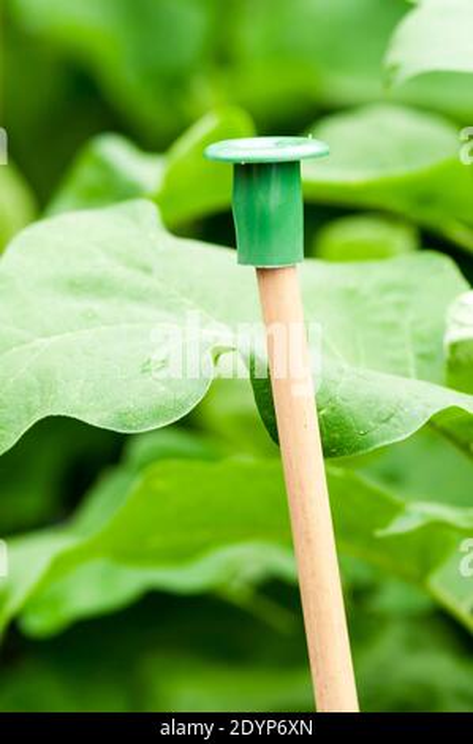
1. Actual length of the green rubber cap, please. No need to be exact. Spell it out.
three centimetres
